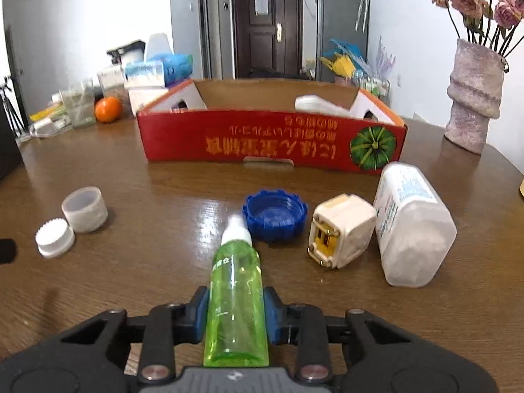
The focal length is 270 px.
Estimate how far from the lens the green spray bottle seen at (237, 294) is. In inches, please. 5.0 inches
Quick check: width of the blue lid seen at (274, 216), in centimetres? 5.2 centimetres
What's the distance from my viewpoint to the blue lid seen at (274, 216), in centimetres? 22.8 centimetres
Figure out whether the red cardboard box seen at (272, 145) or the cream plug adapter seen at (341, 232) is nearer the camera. the cream plug adapter
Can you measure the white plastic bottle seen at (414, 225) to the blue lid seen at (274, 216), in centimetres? 11.5 centimetres
